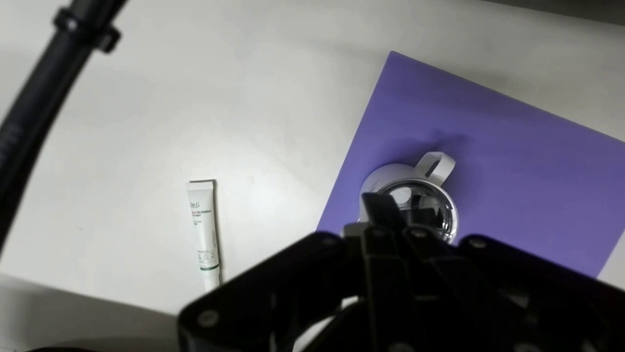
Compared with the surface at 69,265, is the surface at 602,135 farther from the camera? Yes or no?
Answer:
No
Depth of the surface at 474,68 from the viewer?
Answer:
About 39.3 centimeters
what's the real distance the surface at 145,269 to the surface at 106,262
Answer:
About 5.3 centimeters
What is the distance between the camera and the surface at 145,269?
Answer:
About 47.1 centimeters
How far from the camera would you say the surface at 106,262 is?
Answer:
About 47.4 centimeters
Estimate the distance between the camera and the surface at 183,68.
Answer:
About 41.8 centimeters
